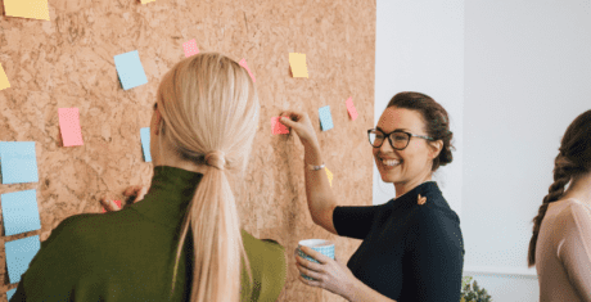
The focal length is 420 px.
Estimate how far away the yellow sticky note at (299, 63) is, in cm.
158.6
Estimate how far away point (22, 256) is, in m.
0.93
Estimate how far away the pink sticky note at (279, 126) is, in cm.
151.6
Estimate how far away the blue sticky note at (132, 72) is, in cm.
110.6
